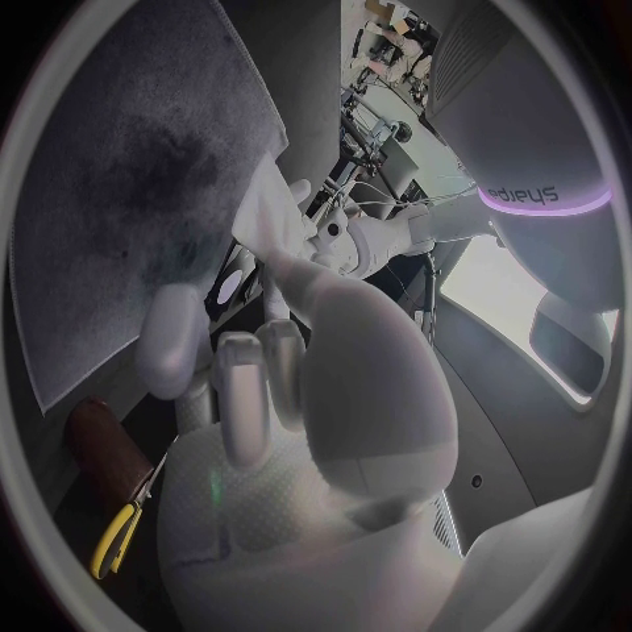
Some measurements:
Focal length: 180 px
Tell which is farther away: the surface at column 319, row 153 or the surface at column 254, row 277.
The surface at column 254, row 277
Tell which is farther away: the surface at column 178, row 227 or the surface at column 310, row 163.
The surface at column 310, row 163
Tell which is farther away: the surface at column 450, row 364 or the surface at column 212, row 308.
The surface at column 450, row 364
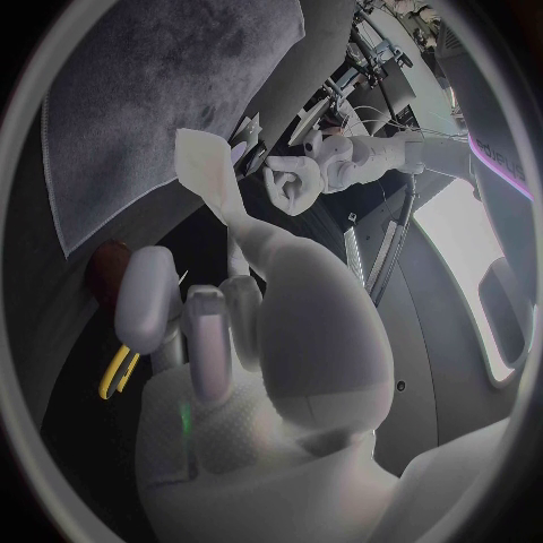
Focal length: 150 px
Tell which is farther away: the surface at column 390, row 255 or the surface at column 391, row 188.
The surface at column 391, row 188
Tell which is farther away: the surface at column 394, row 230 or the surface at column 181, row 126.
The surface at column 394, row 230
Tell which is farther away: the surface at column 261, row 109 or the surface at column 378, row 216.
The surface at column 378, row 216
